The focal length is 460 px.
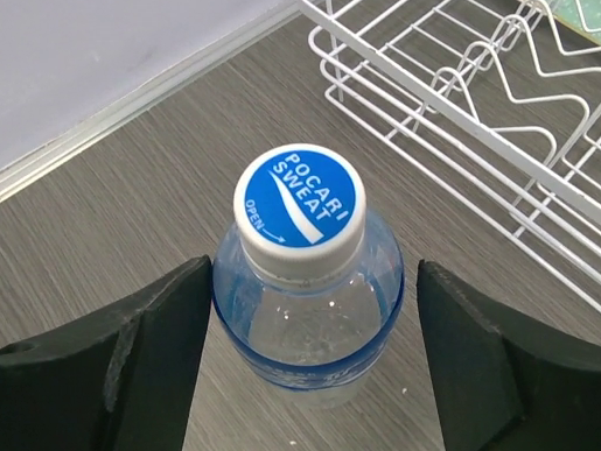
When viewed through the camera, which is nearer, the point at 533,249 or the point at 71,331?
the point at 71,331

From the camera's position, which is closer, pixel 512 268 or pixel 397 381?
pixel 397 381

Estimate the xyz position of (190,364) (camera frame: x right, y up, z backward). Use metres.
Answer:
(-0.031, -0.039, -0.130)

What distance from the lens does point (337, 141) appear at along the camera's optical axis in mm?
350

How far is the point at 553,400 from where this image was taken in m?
0.06

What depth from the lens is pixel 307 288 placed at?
110 mm

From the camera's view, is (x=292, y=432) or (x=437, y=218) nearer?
(x=292, y=432)

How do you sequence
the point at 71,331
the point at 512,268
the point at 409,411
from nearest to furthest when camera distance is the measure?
the point at 71,331
the point at 409,411
the point at 512,268

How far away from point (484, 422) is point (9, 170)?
1.387 ft

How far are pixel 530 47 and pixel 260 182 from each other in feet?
1.16

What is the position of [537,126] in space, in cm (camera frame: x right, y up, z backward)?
(17.7, 7.4, -33.1)

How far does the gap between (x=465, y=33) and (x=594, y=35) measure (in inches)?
3.93

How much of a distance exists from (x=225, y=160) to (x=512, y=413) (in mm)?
302

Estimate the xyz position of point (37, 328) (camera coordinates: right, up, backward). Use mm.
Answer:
(-172, -67, -307)

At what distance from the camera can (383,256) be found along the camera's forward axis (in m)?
0.13

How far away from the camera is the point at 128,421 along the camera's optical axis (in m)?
0.09

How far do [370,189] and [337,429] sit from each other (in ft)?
0.53

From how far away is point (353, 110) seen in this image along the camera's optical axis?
35.8 cm

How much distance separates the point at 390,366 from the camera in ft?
0.92

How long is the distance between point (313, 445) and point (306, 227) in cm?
21.2

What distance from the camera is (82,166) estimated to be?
14.11 inches

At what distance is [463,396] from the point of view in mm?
101

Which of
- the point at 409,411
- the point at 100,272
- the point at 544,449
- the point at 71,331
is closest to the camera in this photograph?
the point at 544,449
